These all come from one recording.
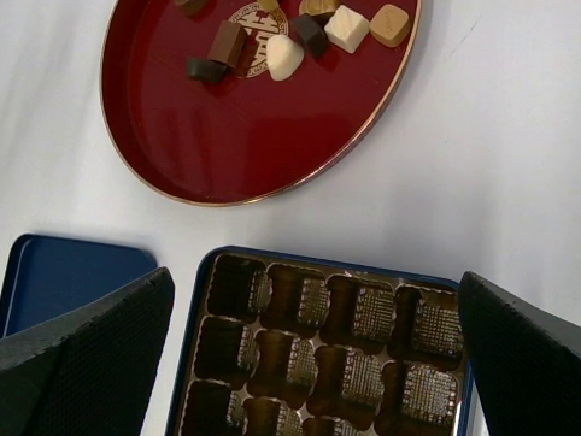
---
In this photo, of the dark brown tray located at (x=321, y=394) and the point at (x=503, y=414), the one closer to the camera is the point at (x=503, y=414).
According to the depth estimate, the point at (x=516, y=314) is 10 centimetres from the camera.
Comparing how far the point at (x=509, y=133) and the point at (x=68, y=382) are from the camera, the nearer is the point at (x=68, y=382).
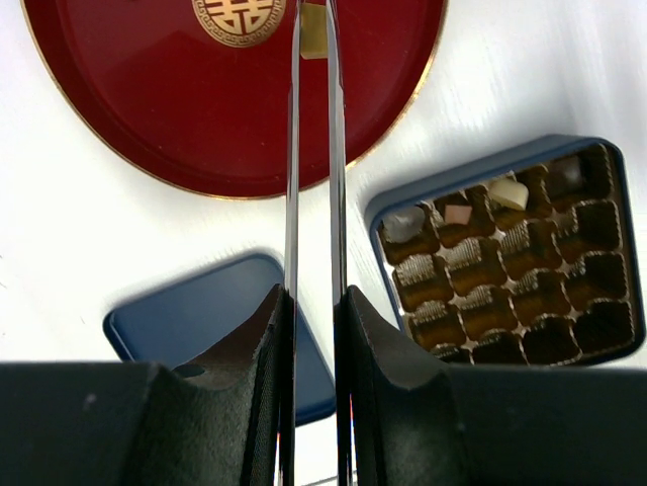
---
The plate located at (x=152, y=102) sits 32 centimetres from the camera.
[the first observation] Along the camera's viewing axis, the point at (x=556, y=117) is 29 centimetres out.
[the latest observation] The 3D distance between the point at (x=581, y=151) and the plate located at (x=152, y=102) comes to 34 centimetres.
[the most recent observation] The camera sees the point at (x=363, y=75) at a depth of 31 centimetres.
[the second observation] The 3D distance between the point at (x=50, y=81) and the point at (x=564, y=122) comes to 42 centimetres.
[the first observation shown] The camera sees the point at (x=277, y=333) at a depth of 31 centimetres.
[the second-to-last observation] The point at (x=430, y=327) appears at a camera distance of 29 centimetres.
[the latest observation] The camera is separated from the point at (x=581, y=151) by 30 centimetres.
